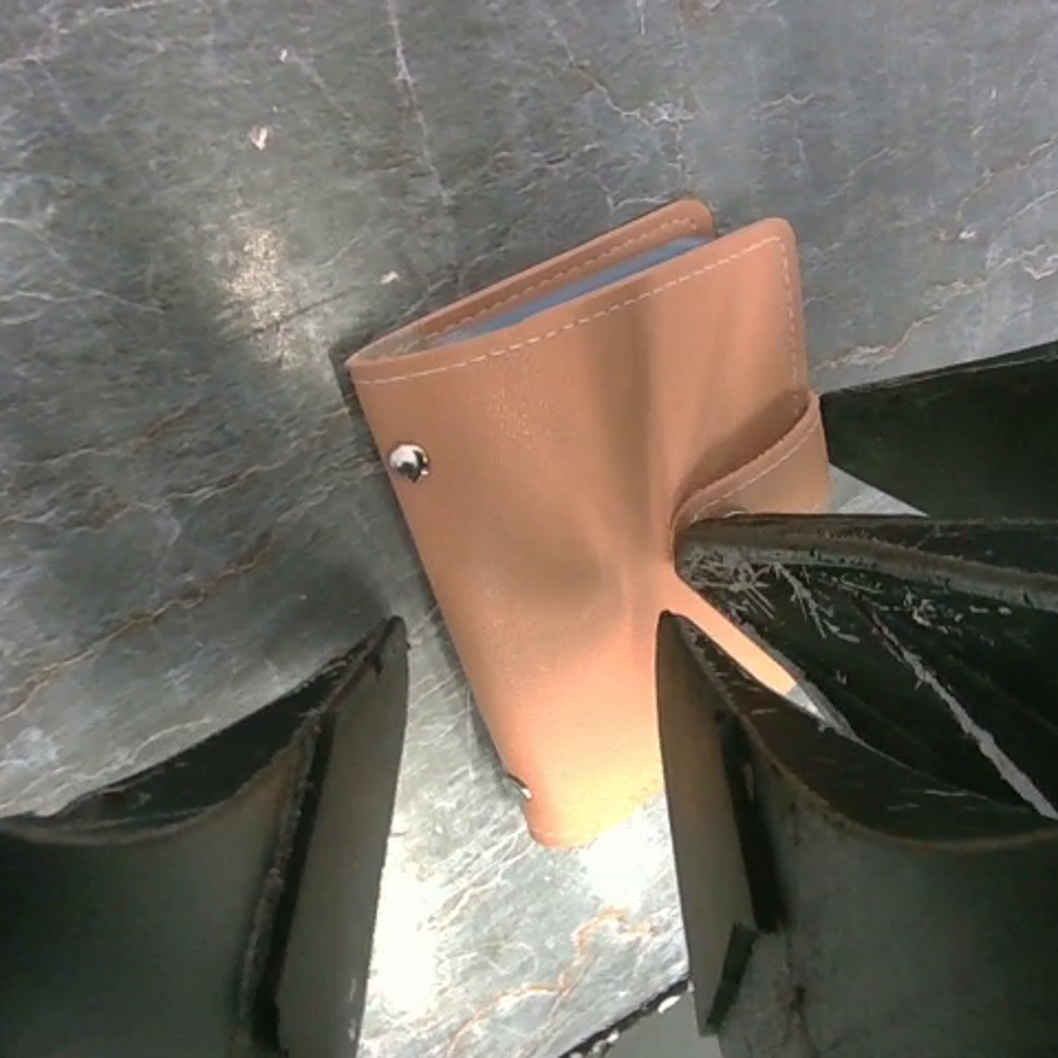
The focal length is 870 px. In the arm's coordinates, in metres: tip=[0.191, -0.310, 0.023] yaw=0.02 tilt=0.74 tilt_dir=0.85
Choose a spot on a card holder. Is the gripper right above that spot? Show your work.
Card holder: pixel (583, 519)
Where the gripper would land: (525, 643)
Gap right in the image ≈ 0.009 m
Gap up in the image ≈ 0.022 m
Image right, in the arm's axes = (cos(yaw), sin(yaw)) = (cos(0.02), sin(0.02)) = (1.000, 0.020)
Image up, in the arm's axes = (-sin(yaw), cos(yaw)) = (-0.020, 1.000)
Move = gap right · image right + gap up · image up = 0.009 · (1.000, 0.020) + 0.022 · (-0.020, 1.000) = (0.009, 0.022) m
Goal = tip + move = (0.191, -0.310) + (0.009, 0.022) = (0.200, -0.288) m
Length of the move = √(0.009² + 0.022²) = 0.024 m
Lined up (within 0.02 m)? 0.024 ≥ 0.02, so no
